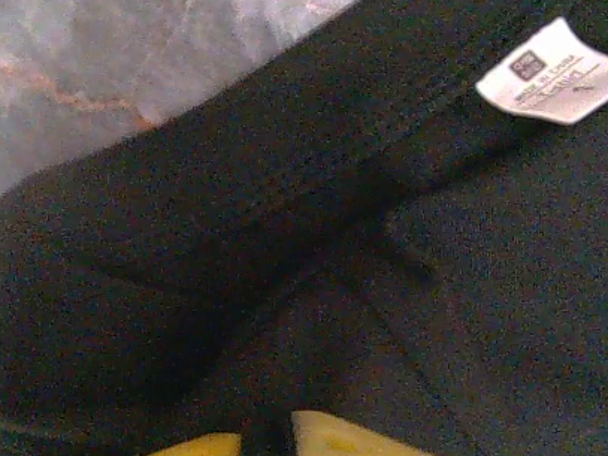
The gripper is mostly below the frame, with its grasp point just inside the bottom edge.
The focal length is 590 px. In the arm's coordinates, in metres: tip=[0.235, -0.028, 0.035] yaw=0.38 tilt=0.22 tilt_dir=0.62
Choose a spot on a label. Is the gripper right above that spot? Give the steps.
Label: at (554, 79)
Where the gripper would land: (249, 394)
Error right in the image ~ 0.057 m
Error up in the image ~ 0.051 m
Image right, in the arm's axes = (cos(yaw), sin(yaw)) = (cos(0.38), sin(0.38)) = (0.929, 0.371)
Image up, in the arm's axes = (-sin(yaw), cos(yaw)) = (-0.371, 0.929)
Move = error right * image right + error up * image up = 0.057 * (0.929, 0.371) + 0.051 * (-0.371, 0.929) = (0.034, 0.069) m
New position = tip + move = (0.235, -0.028) + (0.034, 0.069) = (0.269, 0.041) m
Distance to move = sqrt(0.034**2 + 0.069**2) = 0.077 m
Lined up (within 0.02 m)? 0.077 >= 0.02, so no
